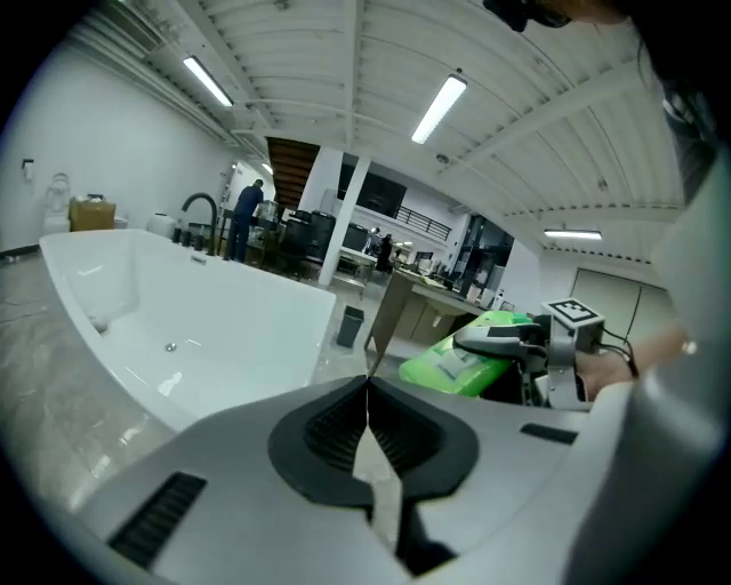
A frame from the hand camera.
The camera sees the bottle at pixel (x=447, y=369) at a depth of 175 millimetres.
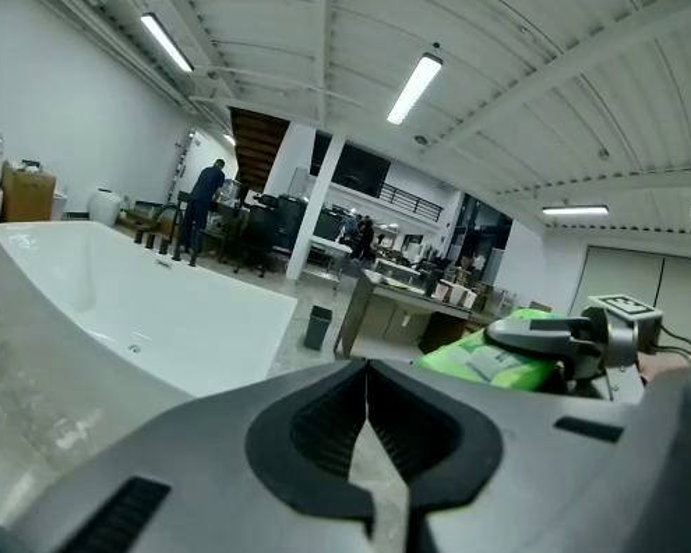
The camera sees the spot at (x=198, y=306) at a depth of 719 millimetres.
